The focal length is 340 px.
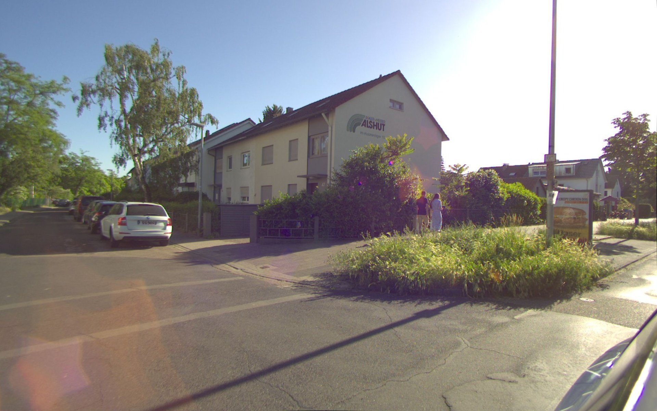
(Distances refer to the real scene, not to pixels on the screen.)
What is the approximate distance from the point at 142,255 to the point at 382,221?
8.24m

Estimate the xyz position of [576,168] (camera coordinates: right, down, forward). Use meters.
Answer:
(44.32, -5.56, 59.56)

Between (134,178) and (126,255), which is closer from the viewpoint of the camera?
(126,255)

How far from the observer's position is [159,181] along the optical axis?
80.8ft

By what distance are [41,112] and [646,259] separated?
5204 cm

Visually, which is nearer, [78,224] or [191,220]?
[191,220]

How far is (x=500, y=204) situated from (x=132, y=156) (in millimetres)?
25219

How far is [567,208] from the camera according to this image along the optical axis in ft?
40.4

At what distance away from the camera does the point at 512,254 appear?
668 centimetres

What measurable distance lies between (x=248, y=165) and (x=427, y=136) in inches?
548

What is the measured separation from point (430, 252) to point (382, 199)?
654 centimetres

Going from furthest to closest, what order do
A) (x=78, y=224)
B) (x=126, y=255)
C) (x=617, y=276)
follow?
(x=78, y=224) > (x=126, y=255) > (x=617, y=276)

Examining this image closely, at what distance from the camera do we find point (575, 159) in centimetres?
6340

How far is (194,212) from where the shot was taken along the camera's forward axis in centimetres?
1539

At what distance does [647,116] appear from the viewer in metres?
17.4

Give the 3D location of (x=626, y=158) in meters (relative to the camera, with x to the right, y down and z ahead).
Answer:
(15.82, -2.17, 17.77)

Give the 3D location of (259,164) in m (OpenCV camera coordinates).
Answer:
(-4.78, -2.65, 25.28)

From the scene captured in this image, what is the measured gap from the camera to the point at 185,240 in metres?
13.2

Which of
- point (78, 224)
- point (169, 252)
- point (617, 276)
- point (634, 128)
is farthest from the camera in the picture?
point (78, 224)

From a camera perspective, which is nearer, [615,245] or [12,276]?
[12,276]

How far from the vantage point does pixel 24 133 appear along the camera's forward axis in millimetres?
36221

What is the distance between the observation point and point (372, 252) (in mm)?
7093

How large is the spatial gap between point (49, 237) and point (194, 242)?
6129mm
